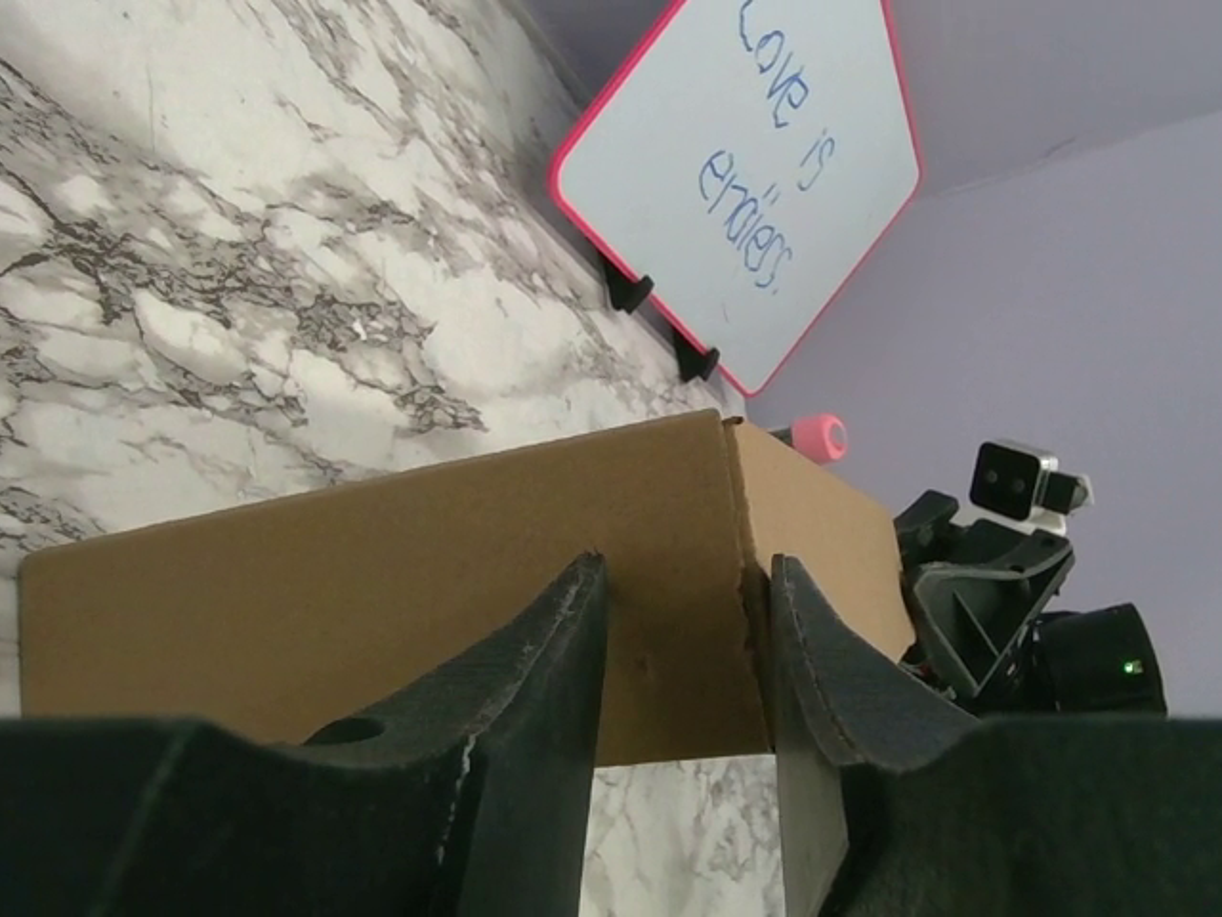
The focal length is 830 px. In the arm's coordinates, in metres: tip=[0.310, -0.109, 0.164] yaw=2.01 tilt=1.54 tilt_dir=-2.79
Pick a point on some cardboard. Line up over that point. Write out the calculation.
Cardboard: at (256, 616)
Spot straight below the gripper: (414, 621)
Error right in the picture ≈ -0.002 m
Error up in the picture ≈ 0.008 m
Picture right, in the arm's axes = (cos(yaw), sin(yaw)) = (cos(2.01), sin(2.01)) = (-0.425, 0.905)
Picture up, in the arm's axes = (-sin(yaw), cos(yaw)) = (-0.905, -0.425)
Move = error right × picture right + error up × picture up = -0.002 × (-0.425, 0.905) + 0.008 × (-0.905, -0.425) = (-0.006, -0.005) m
Target = tip + move = (0.310, -0.109) + (-0.006, -0.005) = (0.304, -0.114) m
Distance to move = √((-0.006)² + (-0.005)²) = 0.008 m
Lined up to begin with (within 0.02 m)? 0.008 < 0.02, so yes
